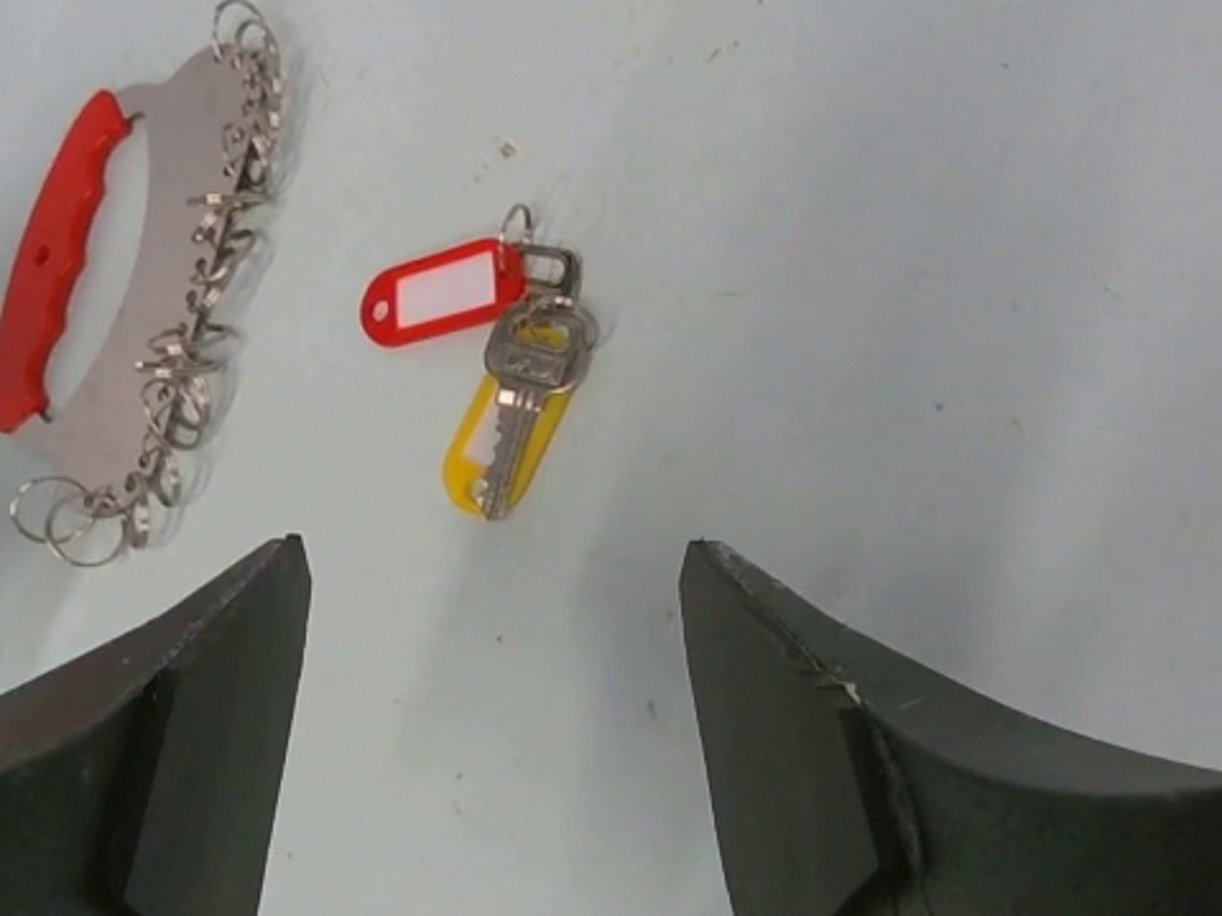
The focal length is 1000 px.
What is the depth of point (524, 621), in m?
0.234
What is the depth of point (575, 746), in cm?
22.3
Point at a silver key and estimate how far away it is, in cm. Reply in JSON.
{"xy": [537, 353], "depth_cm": 24.0}
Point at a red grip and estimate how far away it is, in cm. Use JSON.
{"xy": [49, 258], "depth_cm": 32.3}
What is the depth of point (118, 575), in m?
0.292
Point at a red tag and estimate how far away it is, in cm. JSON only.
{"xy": [457, 289], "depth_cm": 25.4}
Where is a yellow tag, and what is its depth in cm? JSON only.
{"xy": [475, 437], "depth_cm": 24.5}
